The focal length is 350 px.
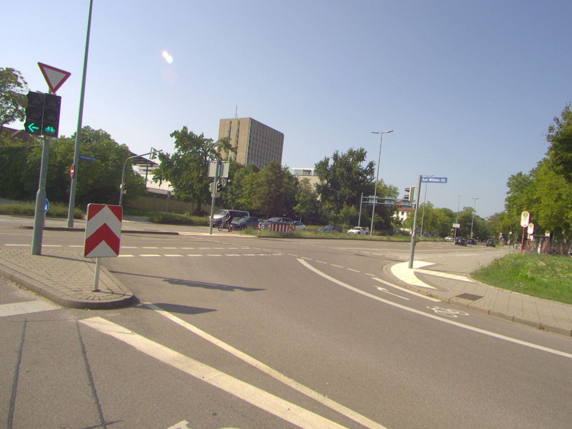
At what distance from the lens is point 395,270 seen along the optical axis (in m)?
12.6

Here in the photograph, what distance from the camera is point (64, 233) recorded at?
14280 mm

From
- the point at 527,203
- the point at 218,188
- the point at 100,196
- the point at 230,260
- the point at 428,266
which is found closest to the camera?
the point at 230,260

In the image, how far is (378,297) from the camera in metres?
8.12

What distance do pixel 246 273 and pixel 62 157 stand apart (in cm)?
3148

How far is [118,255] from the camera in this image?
5.55 m

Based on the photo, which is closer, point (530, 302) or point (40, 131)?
point (40, 131)

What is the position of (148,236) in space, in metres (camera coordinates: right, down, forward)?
(-6.32, 1.00, 16.52)

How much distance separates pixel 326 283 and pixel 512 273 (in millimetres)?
8418

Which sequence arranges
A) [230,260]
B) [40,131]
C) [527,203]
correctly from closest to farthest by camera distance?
[40,131] → [230,260] → [527,203]

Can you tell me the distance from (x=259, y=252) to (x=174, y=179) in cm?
3778

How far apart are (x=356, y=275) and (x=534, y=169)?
65341 millimetres

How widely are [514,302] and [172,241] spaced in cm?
1260

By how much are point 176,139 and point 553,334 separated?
4646 cm

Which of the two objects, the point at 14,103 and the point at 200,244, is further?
the point at 14,103

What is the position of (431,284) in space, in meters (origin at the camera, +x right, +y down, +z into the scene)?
(4.49, 2.08, 10.66)

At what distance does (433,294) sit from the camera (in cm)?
925

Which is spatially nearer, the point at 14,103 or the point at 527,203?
the point at 14,103

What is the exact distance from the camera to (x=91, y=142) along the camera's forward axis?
35.4 metres

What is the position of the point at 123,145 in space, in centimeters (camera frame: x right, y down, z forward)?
(-1708, -699, 3810)

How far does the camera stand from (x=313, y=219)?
74.0 metres

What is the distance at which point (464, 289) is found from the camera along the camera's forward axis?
10.3 m

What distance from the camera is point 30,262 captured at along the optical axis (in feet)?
22.2
